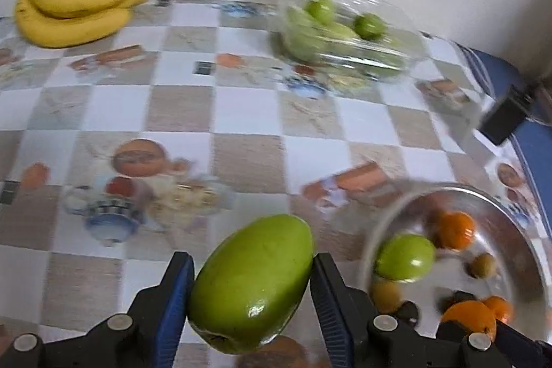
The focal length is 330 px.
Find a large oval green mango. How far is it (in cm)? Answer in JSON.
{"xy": [252, 282], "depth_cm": 9.6}
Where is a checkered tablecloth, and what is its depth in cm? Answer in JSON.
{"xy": [136, 113], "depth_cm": 30.4}
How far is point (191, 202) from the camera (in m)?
0.264
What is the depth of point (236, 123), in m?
0.309
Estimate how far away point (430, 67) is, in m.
0.416
